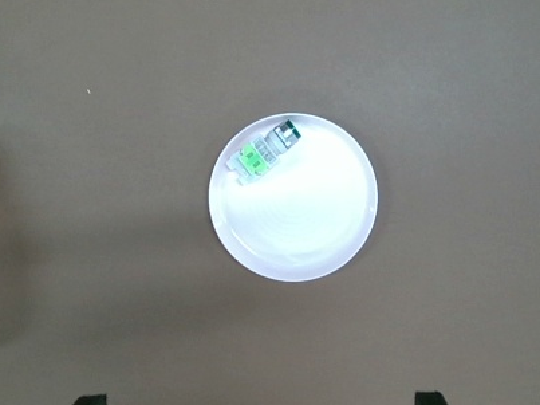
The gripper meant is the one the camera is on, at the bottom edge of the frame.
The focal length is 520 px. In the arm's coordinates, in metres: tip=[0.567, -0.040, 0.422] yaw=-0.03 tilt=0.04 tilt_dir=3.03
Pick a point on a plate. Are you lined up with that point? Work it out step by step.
Plate: pixel (295, 224)
Spot straight below the gripper: (298, 224)
Gap right in the image ≈ -0.004 m
Gap up in the image ≈ 0.000 m
Image right, in the arm's axes = (cos(yaw), sin(yaw)) = (cos(-0.03), sin(-0.03)) = (1.000, -0.030)
Image up, in the arm's axes = (-sin(yaw), cos(yaw)) = (0.030, 1.000)
Move = gap right * image right + gap up * image up = -0.004 * (1.000, -0.030) + 0.000 * (0.030, 1.000) = (-0.004, 0.000) m
Target = tip + move = (0.567, -0.040) + (-0.004, 0.000) = (0.563, -0.040) m
Length of the move = sqrt((-0.004)^2 + 0.000^2) = 0.004 m
Lined up (within 0.02 m)? 0.004 < 0.02, so yes
